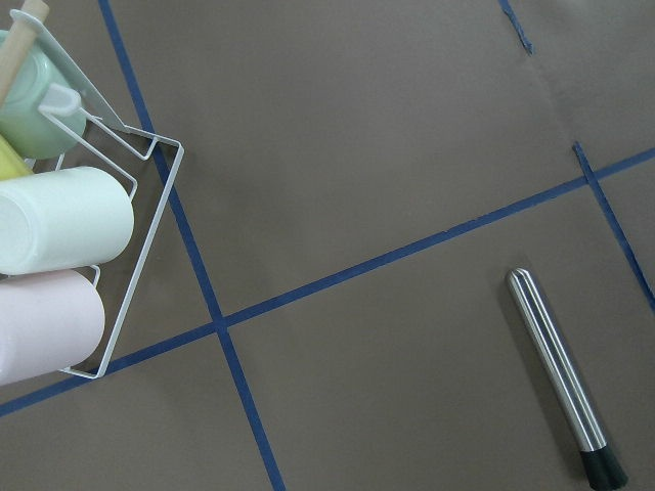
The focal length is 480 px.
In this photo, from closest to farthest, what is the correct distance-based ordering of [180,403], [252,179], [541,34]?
[180,403] < [252,179] < [541,34]

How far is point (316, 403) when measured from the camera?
43.3cm

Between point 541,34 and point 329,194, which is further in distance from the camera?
point 541,34

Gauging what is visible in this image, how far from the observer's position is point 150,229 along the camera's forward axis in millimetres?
441

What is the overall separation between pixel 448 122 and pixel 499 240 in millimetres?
132

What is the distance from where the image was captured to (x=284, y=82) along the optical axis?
48.3 cm

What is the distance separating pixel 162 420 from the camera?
1.381 feet

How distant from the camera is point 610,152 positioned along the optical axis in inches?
19.47

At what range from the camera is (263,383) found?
43.3 centimetres

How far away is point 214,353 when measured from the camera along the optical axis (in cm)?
43.4

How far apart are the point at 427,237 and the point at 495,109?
157mm

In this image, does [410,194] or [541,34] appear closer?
[410,194]

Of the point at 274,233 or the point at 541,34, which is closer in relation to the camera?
the point at 274,233

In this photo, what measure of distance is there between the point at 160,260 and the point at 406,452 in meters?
0.29

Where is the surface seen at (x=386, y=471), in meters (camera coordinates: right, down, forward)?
(0.052, 0.200, 0.427)

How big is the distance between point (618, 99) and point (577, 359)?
0.28 metres

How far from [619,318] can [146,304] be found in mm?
453

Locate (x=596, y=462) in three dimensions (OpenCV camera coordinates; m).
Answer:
(0.240, 0.193, 0.425)

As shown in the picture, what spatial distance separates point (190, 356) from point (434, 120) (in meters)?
0.33

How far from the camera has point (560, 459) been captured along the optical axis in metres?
0.44

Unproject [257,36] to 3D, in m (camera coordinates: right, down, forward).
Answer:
(-0.073, -0.218, 0.490)

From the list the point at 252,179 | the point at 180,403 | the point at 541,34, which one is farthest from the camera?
the point at 541,34

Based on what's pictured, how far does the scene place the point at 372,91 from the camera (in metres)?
0.49
